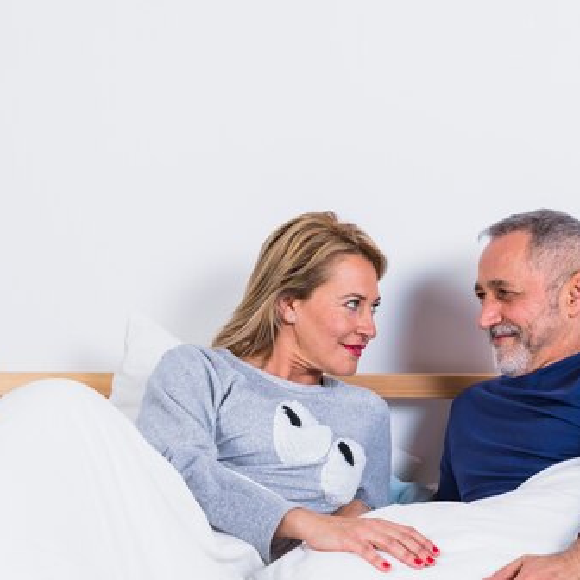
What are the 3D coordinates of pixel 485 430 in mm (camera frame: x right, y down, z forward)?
(286, 206, 1826)

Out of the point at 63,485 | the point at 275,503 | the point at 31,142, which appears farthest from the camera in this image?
the point at 31,142

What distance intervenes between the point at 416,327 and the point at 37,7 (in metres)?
0.82

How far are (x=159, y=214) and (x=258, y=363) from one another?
315mm

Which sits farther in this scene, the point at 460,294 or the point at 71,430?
the point at 460,294

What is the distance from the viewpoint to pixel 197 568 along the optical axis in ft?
4.14

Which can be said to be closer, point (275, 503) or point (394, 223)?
point (275, 503)

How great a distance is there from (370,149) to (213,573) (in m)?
0.96

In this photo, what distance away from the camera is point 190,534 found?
132 centimetres

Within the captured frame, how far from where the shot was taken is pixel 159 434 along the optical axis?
171cm

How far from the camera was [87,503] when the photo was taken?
1.15 metres

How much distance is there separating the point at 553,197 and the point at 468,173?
147mm

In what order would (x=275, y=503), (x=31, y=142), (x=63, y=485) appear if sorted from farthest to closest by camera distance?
(x=31, y=142), (x=275, y=503), (x=63, y=485)

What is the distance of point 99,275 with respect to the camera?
6.77 feet

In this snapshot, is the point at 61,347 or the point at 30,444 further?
the point at 61,347

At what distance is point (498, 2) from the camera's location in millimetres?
2087

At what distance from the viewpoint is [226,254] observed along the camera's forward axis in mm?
2071

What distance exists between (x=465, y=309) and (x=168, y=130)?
0.57 meters

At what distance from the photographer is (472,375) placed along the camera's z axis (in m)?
2.06

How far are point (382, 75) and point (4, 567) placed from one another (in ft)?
4.14

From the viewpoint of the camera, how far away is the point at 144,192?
206cm

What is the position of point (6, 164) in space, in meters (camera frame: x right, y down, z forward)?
(-0.46, -0.20, 2.06)

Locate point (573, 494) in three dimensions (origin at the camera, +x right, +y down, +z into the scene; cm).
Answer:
(33, 24, 146)
